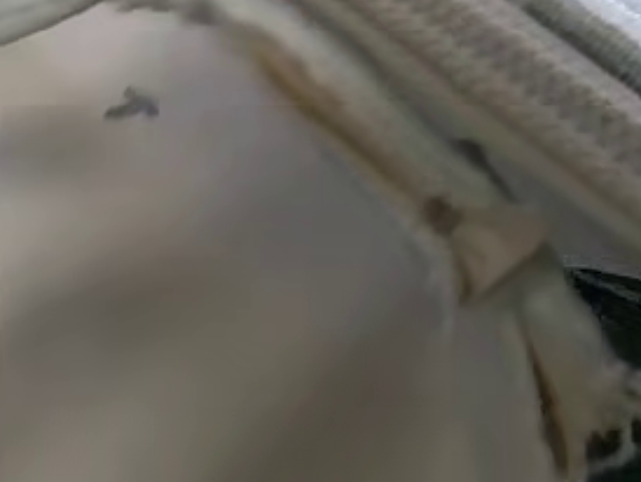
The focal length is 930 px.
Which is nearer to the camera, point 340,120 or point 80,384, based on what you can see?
point 340,120

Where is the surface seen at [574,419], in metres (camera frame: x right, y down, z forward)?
(0.021, 0.015, 0.086)

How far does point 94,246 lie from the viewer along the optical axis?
0.426 feet

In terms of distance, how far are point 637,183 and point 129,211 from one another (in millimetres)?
81

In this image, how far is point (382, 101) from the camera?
0.077m

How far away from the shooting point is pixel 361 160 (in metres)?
0.081

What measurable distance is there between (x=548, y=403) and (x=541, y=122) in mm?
29

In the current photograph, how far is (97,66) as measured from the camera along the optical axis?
0.147 metres

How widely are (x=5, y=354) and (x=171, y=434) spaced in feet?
0.080

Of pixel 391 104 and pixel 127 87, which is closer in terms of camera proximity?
pixel 391 104

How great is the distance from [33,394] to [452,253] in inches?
2.34

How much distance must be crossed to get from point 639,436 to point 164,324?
2.46 inches

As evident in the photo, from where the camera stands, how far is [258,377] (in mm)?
121

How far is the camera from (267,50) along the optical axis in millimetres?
77

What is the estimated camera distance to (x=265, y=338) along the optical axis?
0.409 feet

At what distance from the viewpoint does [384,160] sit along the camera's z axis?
0.080 m

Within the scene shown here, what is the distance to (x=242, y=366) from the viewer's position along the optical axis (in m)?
0.122

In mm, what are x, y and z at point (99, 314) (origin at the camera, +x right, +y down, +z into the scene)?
(-30, 10, 123)

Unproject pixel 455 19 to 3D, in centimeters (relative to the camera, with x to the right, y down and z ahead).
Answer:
(0.9, -1.6, 7.0)
